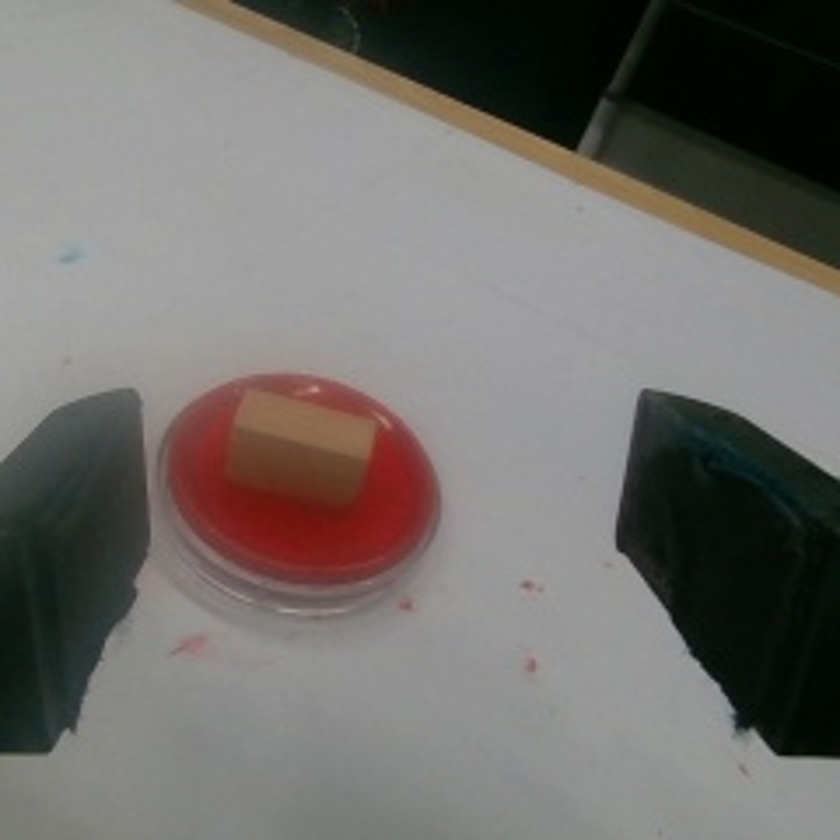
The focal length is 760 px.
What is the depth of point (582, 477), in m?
0.26
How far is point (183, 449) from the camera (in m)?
0.21
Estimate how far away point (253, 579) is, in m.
0.19
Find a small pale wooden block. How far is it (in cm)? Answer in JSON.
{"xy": [295, 442], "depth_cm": 18.7}
